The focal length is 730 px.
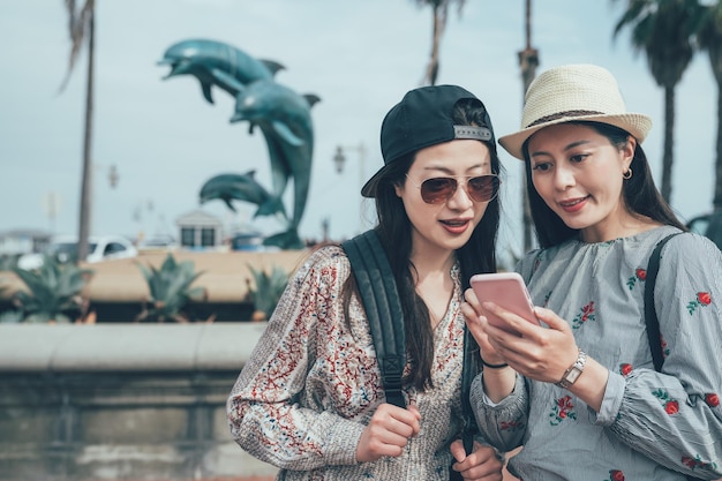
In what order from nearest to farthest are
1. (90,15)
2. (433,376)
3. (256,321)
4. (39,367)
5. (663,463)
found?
(663,463), (433,376), (39,367), (256,321), (90,15)

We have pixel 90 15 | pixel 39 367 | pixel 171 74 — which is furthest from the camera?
pixel 90 15

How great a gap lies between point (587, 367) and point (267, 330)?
872 millimetres

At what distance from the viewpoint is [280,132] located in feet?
42.2

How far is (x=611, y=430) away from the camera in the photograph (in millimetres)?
1646

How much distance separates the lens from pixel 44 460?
459cm

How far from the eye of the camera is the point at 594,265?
184cm

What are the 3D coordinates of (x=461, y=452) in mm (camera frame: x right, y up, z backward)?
(268, -564, -1929)

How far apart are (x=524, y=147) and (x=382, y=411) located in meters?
0.84

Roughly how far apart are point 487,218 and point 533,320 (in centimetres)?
64

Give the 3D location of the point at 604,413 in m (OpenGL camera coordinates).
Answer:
(0.53, -0.38, -1.59)

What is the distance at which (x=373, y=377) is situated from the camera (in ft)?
6.34

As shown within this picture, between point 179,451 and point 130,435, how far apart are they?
1.05 feet

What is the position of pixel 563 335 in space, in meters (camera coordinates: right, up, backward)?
(0.43, -0.20, -1.55)

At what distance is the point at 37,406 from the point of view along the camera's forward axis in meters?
4.54

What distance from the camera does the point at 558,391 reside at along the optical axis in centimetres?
178

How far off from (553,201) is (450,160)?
289mm

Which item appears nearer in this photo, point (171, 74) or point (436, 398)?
point (436, 398)

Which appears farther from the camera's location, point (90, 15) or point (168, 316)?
point (90, 15)

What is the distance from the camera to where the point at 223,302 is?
6.21 metres

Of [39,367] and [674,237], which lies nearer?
[674,237]

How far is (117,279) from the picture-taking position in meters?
6.16

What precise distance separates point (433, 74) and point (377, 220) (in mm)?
13667
